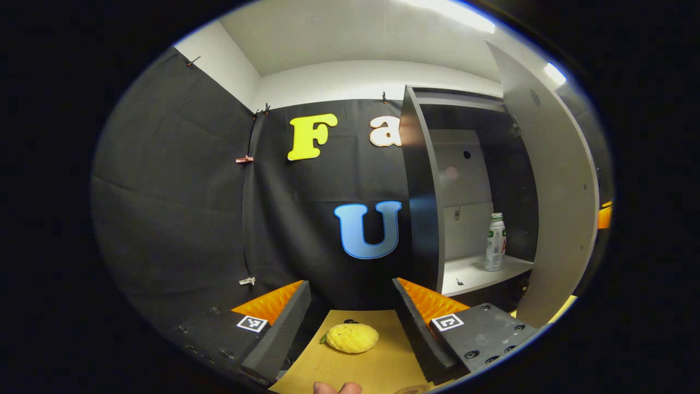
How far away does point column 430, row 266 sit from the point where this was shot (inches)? About 14.8 inches
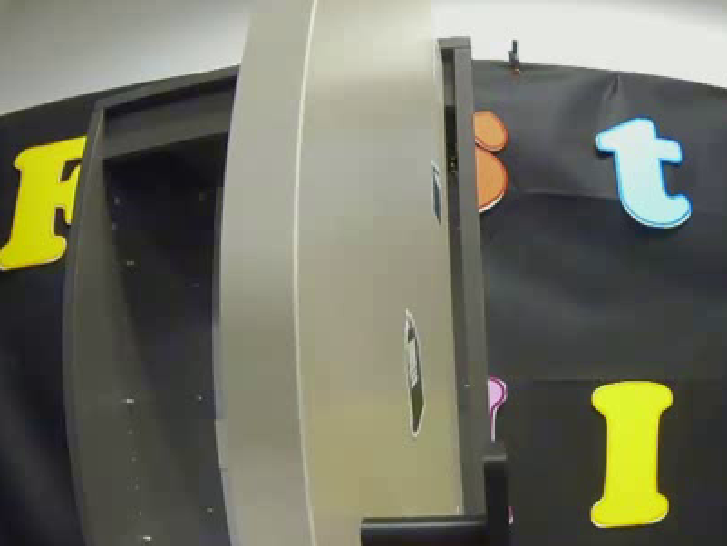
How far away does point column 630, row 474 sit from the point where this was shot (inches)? About 30.8 inches
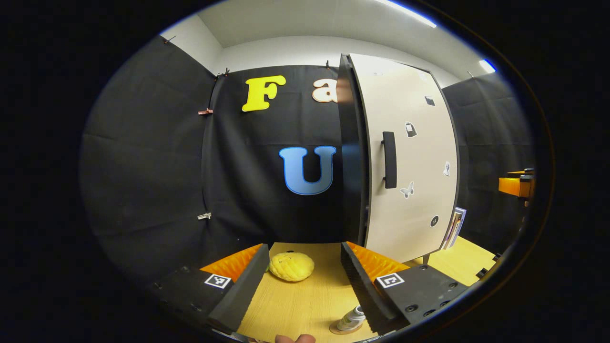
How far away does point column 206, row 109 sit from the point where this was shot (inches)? About 28.5 inches
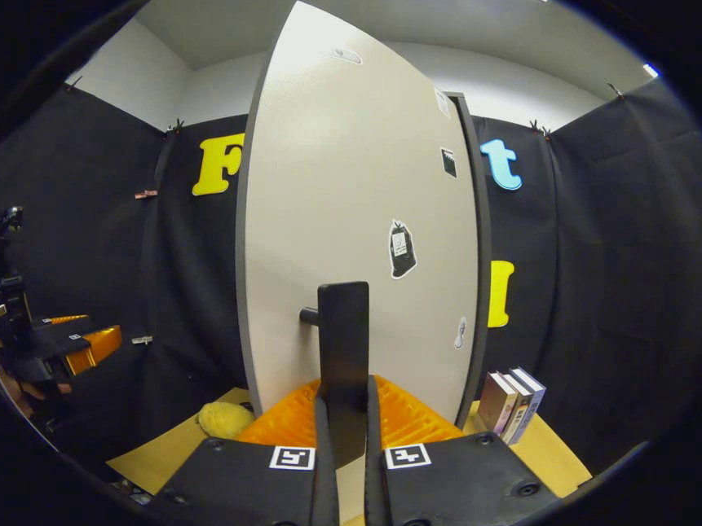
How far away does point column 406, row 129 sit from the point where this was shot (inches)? About 8.3 inches
